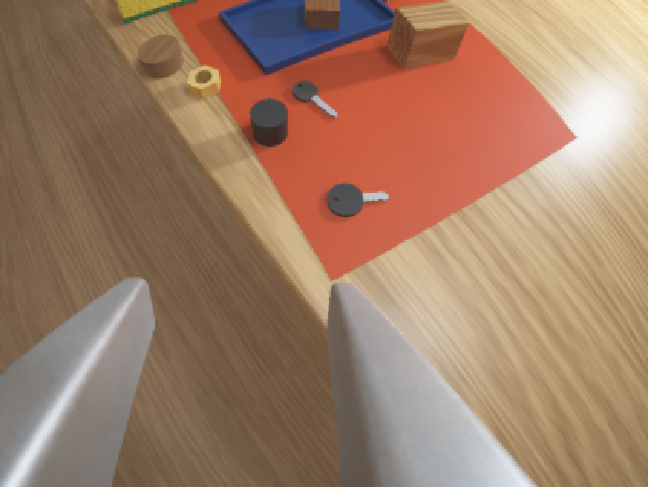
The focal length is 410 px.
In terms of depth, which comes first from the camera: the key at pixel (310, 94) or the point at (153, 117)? The key at pixel (310, 94)
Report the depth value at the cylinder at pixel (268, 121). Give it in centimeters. Approx. 29.4 cm
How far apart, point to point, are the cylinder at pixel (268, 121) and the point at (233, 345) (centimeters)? Approx. 68.3 cm
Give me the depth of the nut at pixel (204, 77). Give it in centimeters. Approx. 33.4 cm
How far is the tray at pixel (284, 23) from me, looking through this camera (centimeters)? Approx. 37.0 cm
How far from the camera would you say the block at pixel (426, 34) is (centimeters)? Approx. 32.2 cm
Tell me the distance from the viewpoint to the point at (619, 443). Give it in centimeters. Approx. 25.0 cm
